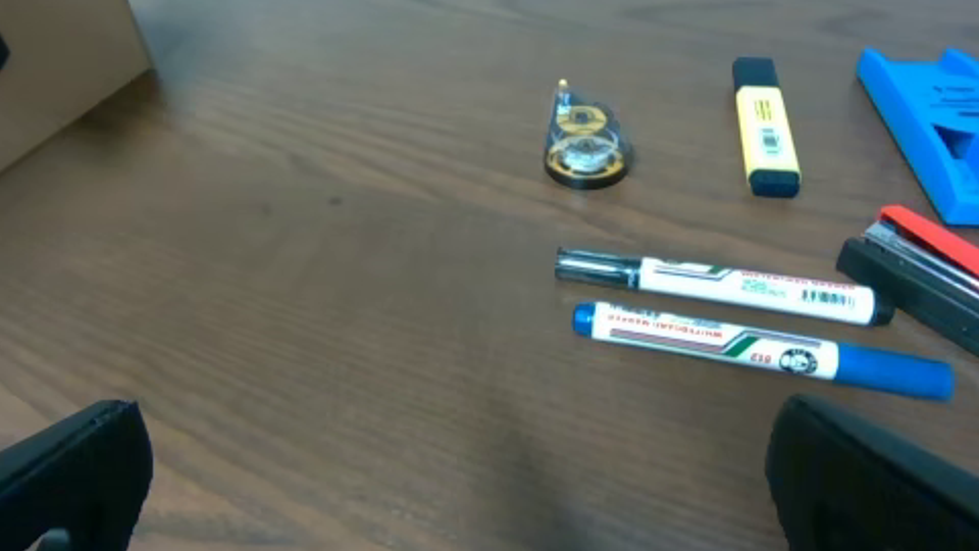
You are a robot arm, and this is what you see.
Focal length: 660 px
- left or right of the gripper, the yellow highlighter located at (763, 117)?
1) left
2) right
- 2
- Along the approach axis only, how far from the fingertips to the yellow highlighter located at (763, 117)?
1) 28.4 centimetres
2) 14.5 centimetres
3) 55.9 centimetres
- 1
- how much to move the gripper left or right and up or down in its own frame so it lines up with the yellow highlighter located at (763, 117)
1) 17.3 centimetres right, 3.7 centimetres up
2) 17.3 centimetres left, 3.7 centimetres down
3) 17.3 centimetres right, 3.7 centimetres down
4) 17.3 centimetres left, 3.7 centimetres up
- 3
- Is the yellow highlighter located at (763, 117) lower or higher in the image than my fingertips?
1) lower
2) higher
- 2
